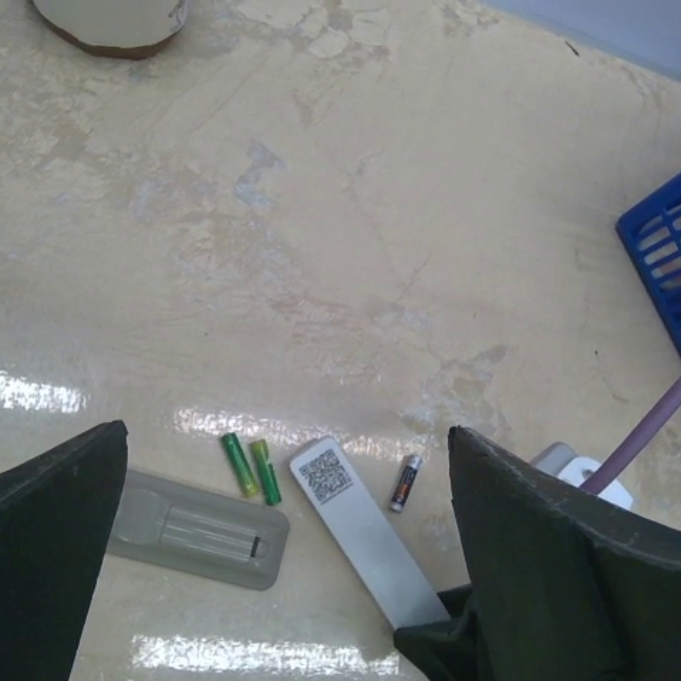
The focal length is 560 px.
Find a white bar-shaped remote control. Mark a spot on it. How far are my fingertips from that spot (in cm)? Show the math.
Where the fingertips would meet: at (285, 437), depth: about 14.8 cm
White bar-shaped remote control: at (353, 518), depth: about 36.5 cm
Ahead = object depth - fingertip depth = 36.5 - 14.8 = 21.7 cm
Right of the fingertips: about 3.3 cm
Down from the fingertips: about 8.9 cm
Distance = sqrt(ahead^2 + right^2 + down^2) = sqrt(21.7^2 + 3.3^2 + 8.9^2) = 23.7 cm
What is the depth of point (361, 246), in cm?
44.3
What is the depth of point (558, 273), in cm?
50.0
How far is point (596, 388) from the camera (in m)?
0.482
